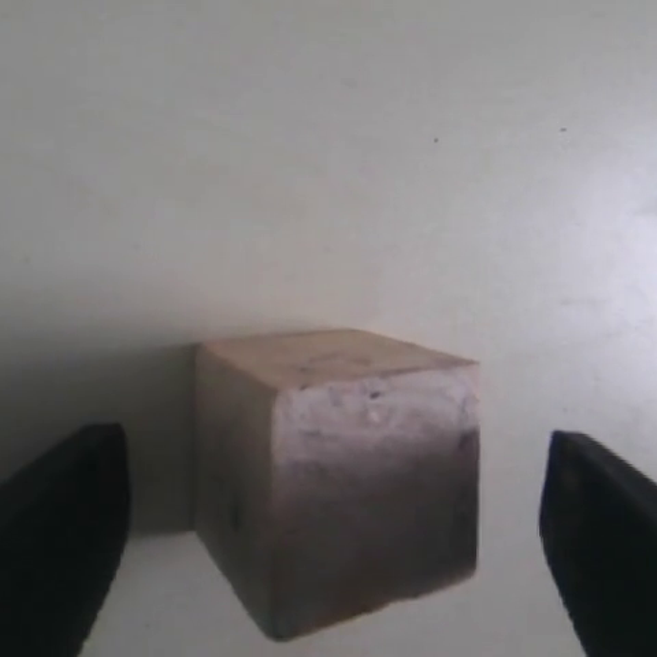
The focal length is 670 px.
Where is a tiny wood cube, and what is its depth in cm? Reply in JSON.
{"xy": [337, 437], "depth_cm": 10.5}
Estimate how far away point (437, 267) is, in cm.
16.1
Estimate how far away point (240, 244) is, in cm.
13.7
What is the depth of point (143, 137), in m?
0.125
